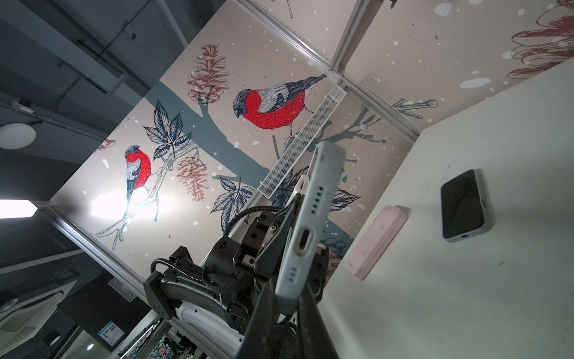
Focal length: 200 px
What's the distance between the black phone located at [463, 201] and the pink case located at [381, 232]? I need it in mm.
~190 mm

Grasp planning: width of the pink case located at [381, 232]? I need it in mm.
~68 mm

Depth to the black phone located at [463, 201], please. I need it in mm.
~385 mm

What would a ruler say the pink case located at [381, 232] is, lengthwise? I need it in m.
~0.199 m

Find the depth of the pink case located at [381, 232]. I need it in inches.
~20.7 in

